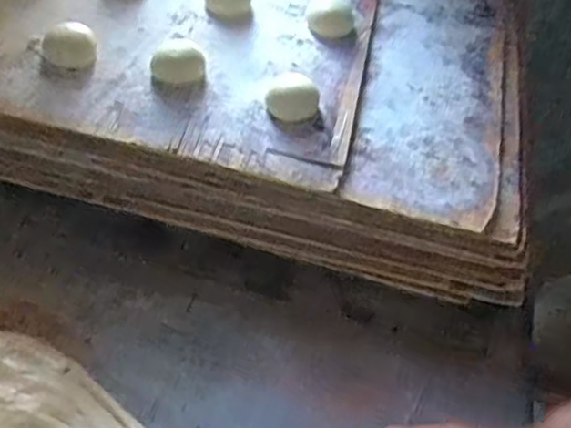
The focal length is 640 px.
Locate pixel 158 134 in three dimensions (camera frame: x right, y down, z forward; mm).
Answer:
(-102, -64, 502)

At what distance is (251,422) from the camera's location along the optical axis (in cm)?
47.4

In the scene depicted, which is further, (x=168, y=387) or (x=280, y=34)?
(x=280, y=34)

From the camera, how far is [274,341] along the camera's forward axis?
1.674ft

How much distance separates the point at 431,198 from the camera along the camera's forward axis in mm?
504

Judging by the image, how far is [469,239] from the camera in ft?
1.643

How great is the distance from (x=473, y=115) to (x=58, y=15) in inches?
15.48

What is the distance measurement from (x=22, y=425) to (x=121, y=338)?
103 millimetres

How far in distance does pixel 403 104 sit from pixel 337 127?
0.075 meters

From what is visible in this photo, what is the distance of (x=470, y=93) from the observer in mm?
581

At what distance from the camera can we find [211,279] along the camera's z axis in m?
0.539

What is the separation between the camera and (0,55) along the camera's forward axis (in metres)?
0.540

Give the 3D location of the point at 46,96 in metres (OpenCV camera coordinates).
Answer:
(-0.195, -0.097, 0.509)

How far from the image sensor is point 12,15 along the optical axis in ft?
1.880

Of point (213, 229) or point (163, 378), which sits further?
point (213, 229)

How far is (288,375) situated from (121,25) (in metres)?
0.348

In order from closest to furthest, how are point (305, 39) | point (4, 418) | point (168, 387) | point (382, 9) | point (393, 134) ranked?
point (4, 418)
point (168, 387)
point (393, 134)
point (305, 39)
point (382, 9)

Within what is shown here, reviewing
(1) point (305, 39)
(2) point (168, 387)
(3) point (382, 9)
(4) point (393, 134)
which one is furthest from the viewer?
(3) point (382, 9)

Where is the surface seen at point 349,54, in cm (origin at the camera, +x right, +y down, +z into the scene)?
(5.9, -14.8, 58.3)

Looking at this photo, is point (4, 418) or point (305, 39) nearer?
point (4, 418)

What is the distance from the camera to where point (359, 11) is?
622 mm

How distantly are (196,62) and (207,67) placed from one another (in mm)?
12

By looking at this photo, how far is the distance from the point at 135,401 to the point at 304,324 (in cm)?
14.3
